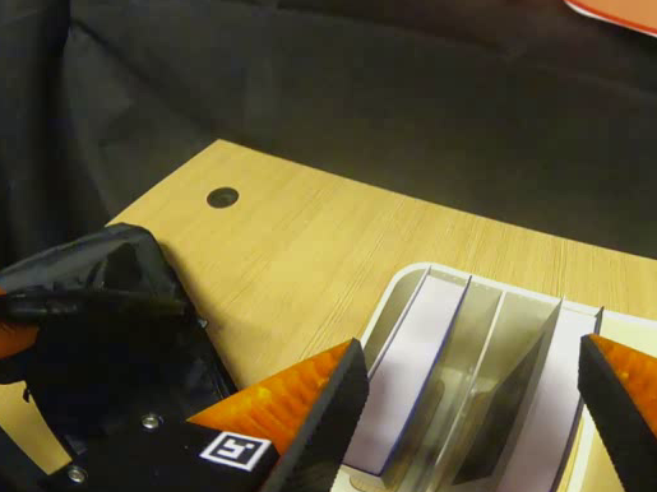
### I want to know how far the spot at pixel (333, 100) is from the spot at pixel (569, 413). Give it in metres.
Close to 0.540 metres.

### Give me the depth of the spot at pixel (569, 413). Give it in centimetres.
Estimated at 16.7 centimetres.

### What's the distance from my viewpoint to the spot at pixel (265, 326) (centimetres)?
The spot at pixel (265, 326) sits about 49.1 centimetres away.

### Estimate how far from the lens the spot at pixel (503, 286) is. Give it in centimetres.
Somewhere near 28.9 centimetres.

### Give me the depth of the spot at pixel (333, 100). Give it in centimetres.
Around 56.9 centimetres.

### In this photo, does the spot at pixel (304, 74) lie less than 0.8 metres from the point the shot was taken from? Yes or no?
Yes

